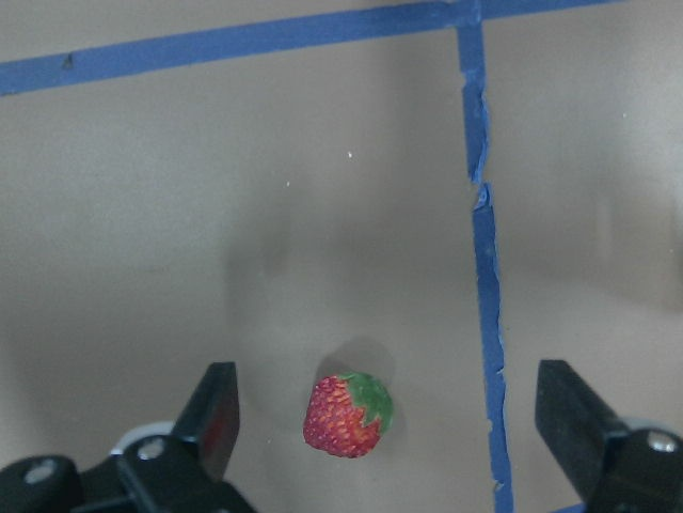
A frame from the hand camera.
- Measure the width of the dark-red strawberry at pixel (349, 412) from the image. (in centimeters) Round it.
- 3 cm
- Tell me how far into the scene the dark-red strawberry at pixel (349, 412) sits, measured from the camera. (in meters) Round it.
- 0.19 m
